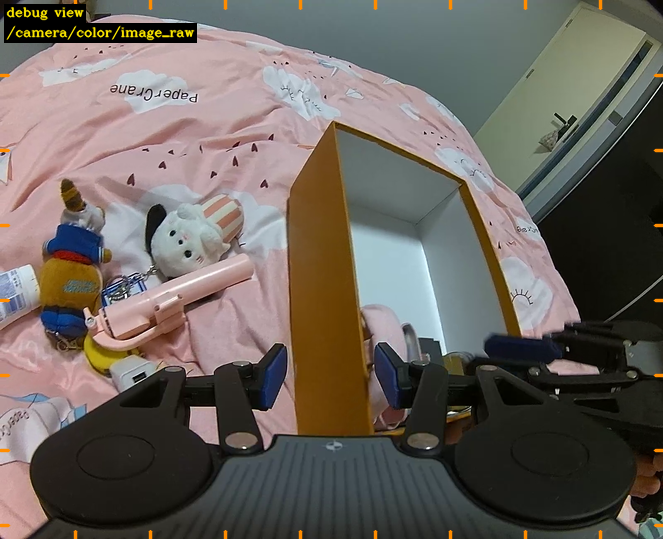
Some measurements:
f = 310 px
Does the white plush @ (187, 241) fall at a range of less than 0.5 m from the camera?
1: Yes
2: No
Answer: 1
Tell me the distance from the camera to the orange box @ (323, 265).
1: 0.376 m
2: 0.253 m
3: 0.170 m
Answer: 2
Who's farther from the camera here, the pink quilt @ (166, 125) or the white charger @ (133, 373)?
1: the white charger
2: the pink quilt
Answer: 2
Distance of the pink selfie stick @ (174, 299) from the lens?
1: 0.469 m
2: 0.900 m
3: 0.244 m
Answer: 3
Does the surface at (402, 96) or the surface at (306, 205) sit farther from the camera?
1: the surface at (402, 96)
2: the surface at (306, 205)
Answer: 1
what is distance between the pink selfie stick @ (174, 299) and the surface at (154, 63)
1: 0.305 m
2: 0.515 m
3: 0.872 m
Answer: 2
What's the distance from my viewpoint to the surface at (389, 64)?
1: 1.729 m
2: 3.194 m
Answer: 1
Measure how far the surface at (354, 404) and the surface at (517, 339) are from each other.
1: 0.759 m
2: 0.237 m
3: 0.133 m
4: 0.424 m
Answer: 3
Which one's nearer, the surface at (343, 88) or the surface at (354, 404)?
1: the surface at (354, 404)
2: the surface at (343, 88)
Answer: 1
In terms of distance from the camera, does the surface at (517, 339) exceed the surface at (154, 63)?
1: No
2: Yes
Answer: 1
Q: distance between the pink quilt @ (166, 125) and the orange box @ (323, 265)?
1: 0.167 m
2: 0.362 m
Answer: 2
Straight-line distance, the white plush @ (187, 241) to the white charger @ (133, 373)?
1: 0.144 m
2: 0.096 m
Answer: 1
